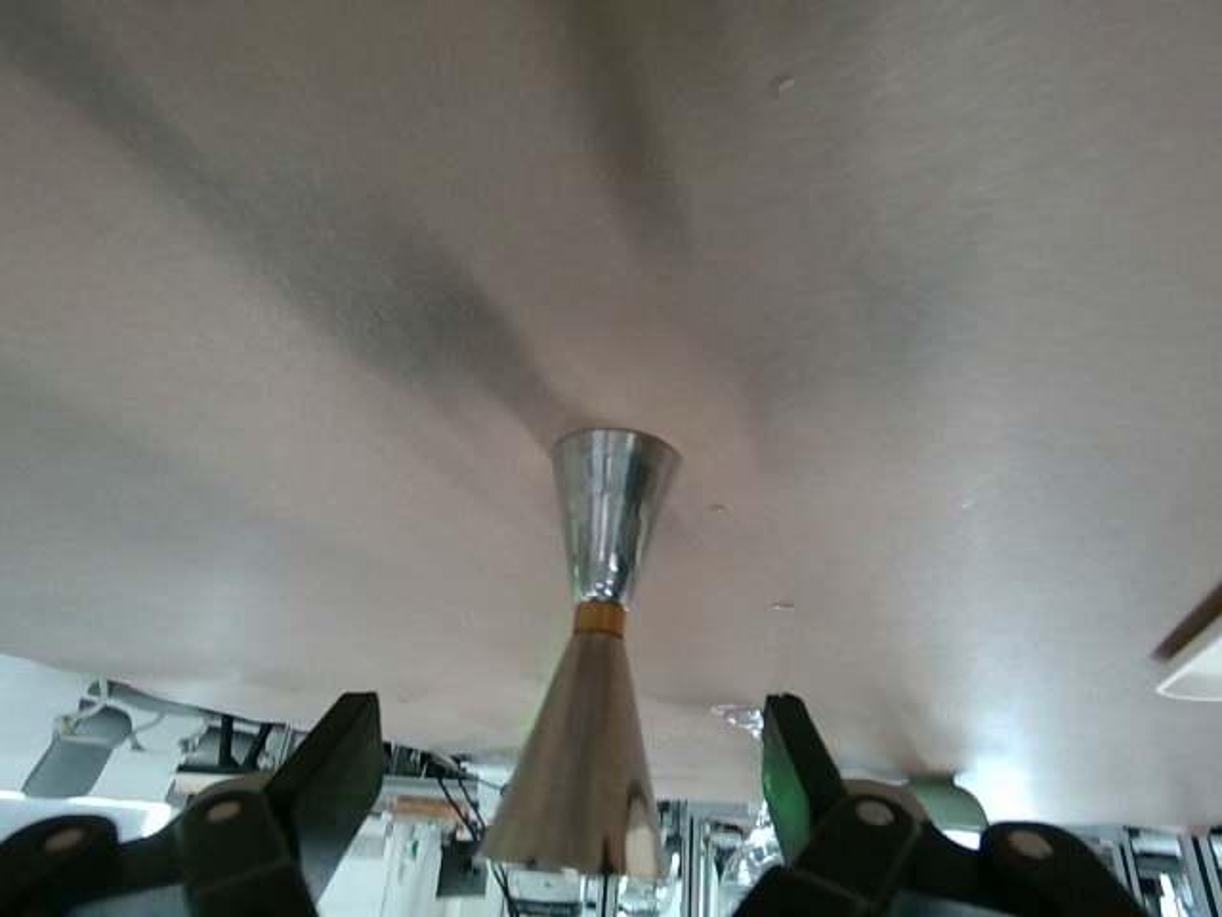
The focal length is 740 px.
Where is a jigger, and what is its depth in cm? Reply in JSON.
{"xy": [598, 648], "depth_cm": 19.5}
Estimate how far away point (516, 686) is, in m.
0.586
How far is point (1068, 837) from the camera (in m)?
0.100
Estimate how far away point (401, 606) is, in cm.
40.1
